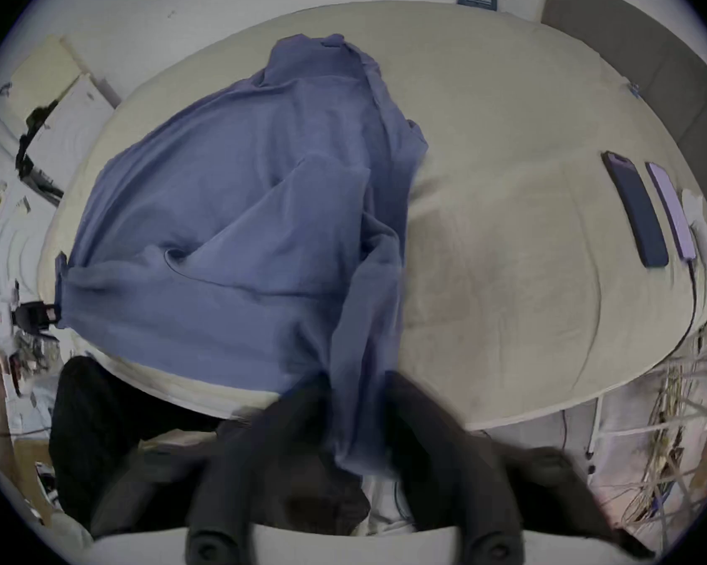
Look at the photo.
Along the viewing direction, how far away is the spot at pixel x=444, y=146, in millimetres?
173mm

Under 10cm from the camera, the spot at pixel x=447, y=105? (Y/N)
N

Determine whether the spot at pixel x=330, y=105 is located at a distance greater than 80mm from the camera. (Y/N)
Y

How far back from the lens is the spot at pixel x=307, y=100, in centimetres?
19.9cm

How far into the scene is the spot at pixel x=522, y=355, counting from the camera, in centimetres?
12.8cm

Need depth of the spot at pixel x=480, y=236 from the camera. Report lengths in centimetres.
15.0cm

